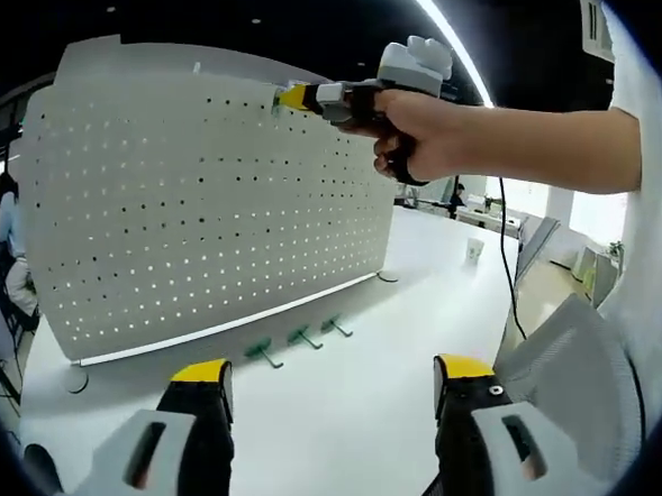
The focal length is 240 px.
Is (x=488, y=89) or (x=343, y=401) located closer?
(x=343, y=401)

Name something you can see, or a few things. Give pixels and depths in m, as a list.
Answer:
- pegboard [191,202]: 0.255 m

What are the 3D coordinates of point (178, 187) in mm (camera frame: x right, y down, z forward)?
(-184, -73, 237)

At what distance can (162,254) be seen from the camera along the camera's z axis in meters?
0.24

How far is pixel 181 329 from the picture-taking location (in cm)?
28.4

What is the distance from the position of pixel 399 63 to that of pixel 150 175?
0.959 feet

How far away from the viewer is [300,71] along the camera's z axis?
8.933ft

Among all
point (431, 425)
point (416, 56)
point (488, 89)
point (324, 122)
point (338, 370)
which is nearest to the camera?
point (416, 56)

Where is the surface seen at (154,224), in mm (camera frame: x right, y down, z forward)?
(-212, -28, 227)

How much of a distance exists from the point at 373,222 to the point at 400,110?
1.219 feet

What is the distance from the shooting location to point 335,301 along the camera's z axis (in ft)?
1.54

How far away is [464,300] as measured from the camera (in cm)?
51.0

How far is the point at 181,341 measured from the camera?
286 mm

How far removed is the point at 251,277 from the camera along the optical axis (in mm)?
352

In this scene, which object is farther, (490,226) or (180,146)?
(490,226)

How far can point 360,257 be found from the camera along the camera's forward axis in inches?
21.35

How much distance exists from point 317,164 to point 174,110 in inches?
9.47

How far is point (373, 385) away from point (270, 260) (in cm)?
24.1
